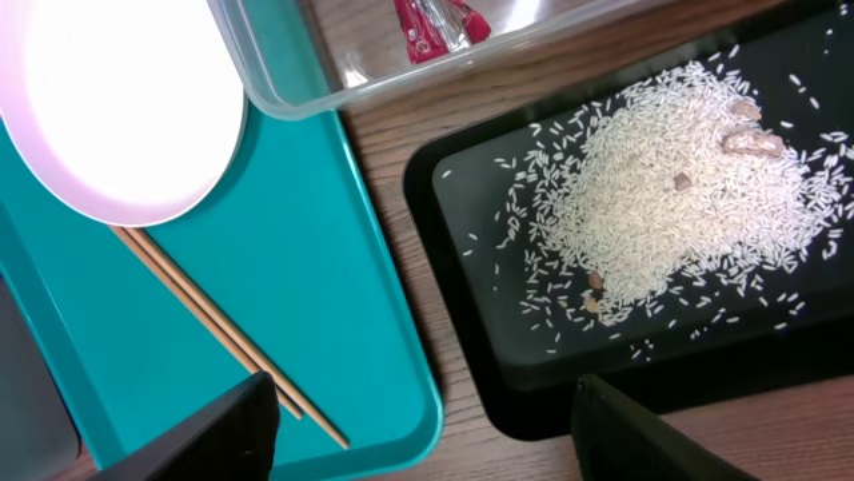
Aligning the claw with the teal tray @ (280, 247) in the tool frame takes 10.1 cm to the left and 6.1 cm down.
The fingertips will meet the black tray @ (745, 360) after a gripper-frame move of 19.4 cm to the right, 10.3 cm down and 13.5 cm forward.
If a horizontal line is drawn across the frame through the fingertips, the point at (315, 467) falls below it.
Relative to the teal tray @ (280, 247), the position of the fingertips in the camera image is lower.
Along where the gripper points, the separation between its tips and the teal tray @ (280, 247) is 20.1 cm.
